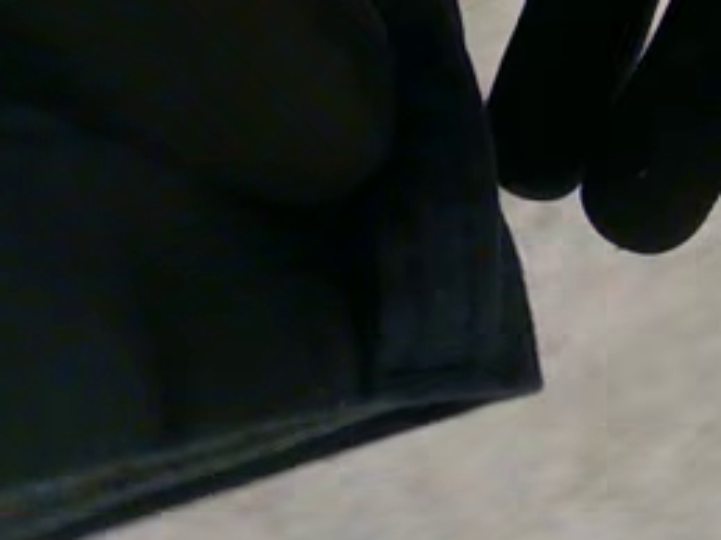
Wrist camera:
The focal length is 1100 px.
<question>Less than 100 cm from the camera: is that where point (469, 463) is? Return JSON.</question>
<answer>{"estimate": true}</answer>
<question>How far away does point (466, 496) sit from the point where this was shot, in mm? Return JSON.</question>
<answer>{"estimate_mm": 673}</answer>
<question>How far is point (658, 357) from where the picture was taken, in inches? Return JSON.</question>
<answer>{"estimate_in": 25.6}</answer>
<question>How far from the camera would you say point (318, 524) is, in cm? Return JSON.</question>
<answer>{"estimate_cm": 69.6}</answer>
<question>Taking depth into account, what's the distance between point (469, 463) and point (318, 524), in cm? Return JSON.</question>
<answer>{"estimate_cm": 10.3}</answer>
